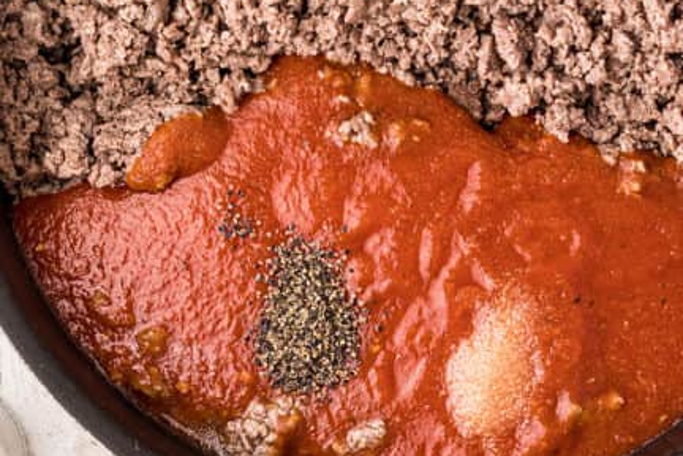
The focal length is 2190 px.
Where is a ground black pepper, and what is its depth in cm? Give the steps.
Pixel: (307, 322)
Endpoints: (304, 238), (310, 395)
Apparent span = √((310 - 304)² + (395 - 238)²) = 157 px
True span ≈ 4.8 cm
Distance from the camera = focal length × true span / apparent span = 2190 × 4.8 / 157 = 67.0 cm
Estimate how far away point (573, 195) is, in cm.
68.5
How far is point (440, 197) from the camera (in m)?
0.681
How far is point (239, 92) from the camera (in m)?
0.690
